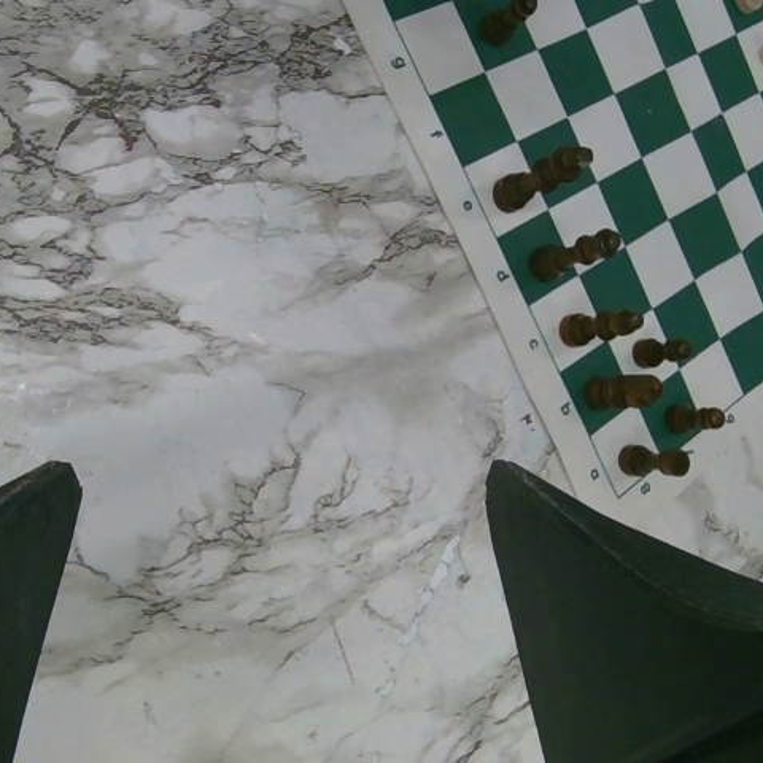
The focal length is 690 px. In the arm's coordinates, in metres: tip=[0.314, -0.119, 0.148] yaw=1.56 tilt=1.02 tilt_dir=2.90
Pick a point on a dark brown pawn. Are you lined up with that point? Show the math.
Dark brown pawn: at (655, 353)
Going straight down, the gripper lands at: (171, 471)
Error right in the picture ≈ 0.248 m
Error up in the picture ≈ 0.060 m
Picture right, in the arm's axes = (cos(yaw), sin(yaw)) = (cos(1.56), sin(1.56)) = (0.011, 1.000)
Picture up, in the arm's axes = (-sin(yaw), cos(yaw)) = (-1.000, 0.011)
Move = error right × picture right + error up × picture up = 0.248 × (0.011, 1.000) + 0.060 × (-1.000, 0.011) = (-0.057, 0.249) m
Goal = tip + move = (0.314, -0.119) + (-0.057, 0.249) = (0.257, 0.130) m
Length of the move = √((-0.057)² + 0.249²) = 0.255 m
Lined up (within 0.02 m)? 0.255 ≥ 0.02, so no
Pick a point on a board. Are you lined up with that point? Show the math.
Board: at (627, 78)
Going straight down, the gripper lands at: (171, 471)
Error right in the picture ≈ 0.239 m
Error up in the picture ≈ 0.211 m
Picture right, in the arm's axes = (cos(yaw), sin(yaw)) = (cos(1.56), sin(1.56)) = (0.011, 1.000)
Picture up, in the arm's axes = (-sin(yaw), cos(yaw)) = (-1.000, 0.011)
Move = error right × picture right + error up × picture up = 0.239 × (0.011, 1.000) + 0.211 × (-1.000, 0.011) = (-0.208, 0.241) m
Goal = tip + move = (0.314, -0.119) + (-0.208, 0.241) = (0.106, 0.122) m
Length of the move = √((-0.208)² + 0.241²) = 0.318 m
Lined up (within 0.02 m)? 0.318 ≥ 0.02, so no
